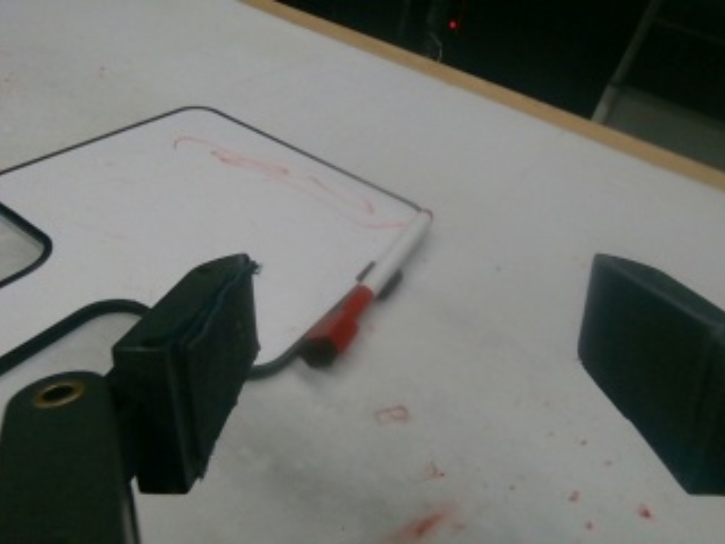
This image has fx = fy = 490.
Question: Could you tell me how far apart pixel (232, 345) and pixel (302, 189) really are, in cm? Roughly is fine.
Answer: about 23cm

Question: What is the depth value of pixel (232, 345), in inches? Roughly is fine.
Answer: about 3in

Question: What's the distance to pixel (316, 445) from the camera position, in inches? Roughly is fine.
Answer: about 7in

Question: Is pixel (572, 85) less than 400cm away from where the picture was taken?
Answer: yes

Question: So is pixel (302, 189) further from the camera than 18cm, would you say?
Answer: yes

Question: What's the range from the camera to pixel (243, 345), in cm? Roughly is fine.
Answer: about 9cm

